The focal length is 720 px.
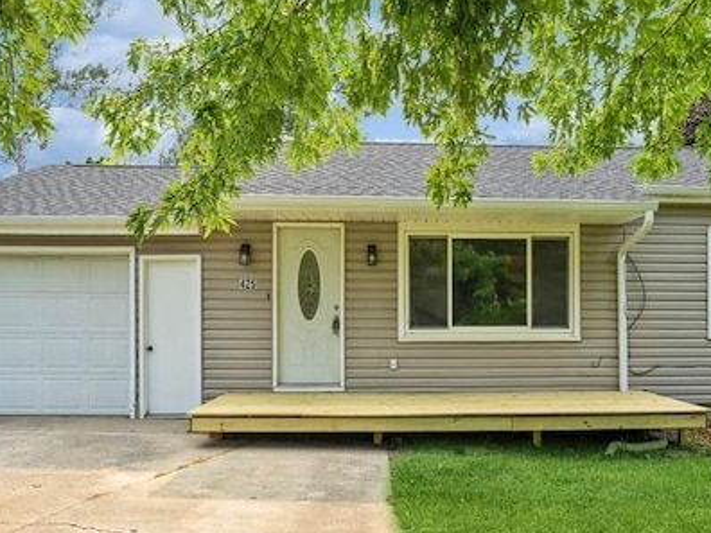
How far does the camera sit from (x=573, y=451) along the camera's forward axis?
7165mm

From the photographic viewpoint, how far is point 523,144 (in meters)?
11.8

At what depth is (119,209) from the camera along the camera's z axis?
9126 mm

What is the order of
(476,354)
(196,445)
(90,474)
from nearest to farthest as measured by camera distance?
(90,474) → (196,445) → (476,354)

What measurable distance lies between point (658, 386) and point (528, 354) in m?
1.75

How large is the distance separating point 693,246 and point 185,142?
22.9 ft

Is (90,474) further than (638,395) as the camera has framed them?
No

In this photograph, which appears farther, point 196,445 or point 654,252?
point 654,252

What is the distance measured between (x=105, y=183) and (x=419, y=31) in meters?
8.67

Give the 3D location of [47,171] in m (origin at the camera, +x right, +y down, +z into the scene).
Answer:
(-4.67, -1.43, 11.49)

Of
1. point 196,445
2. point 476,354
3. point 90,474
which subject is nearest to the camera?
point 90,474

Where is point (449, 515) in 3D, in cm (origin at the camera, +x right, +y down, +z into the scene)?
(64, 170, 476)

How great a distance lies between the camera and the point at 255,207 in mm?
8165

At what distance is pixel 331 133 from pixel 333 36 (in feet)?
3.11

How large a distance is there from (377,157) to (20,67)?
25.7 ft

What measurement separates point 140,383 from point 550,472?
17.1ft

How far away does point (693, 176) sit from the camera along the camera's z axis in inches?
365

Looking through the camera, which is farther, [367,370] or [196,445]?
[367,370]

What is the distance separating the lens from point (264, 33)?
3.39m

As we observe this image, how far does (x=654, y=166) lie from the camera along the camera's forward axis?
4.56 m

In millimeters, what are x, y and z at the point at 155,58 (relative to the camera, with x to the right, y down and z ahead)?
(-1154, -1206, 4375)

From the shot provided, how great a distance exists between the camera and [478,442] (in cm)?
755

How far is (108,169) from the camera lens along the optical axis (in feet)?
38.0
